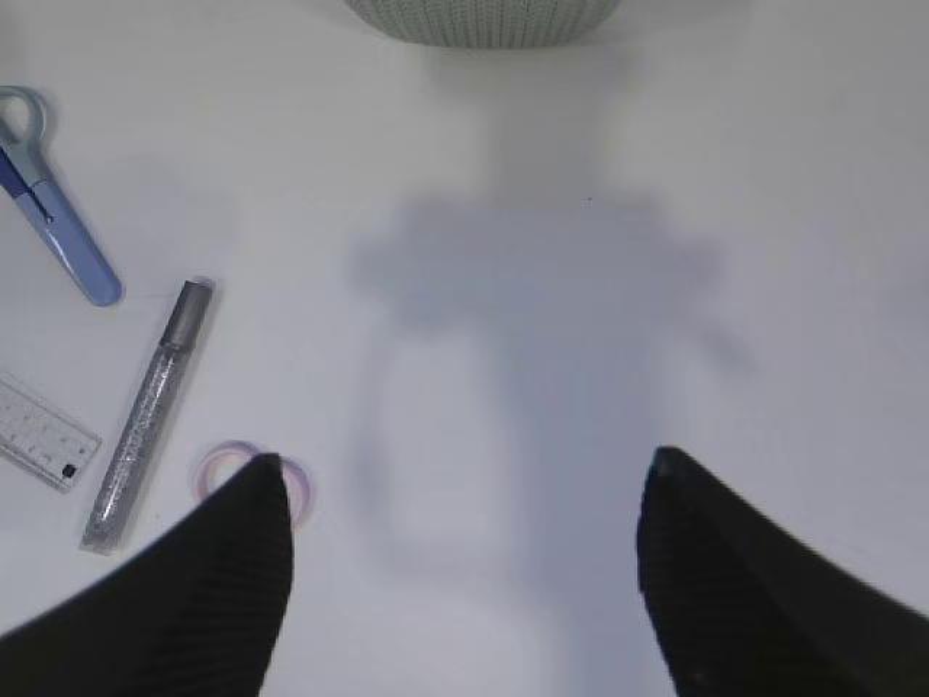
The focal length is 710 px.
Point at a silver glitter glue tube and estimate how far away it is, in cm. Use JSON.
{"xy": [156, 395], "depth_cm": 33.0}
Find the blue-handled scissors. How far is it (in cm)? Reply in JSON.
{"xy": [26, 180], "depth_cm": 34.7}
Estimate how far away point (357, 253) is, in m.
0.344
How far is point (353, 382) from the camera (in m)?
0.338
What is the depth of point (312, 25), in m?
0.356
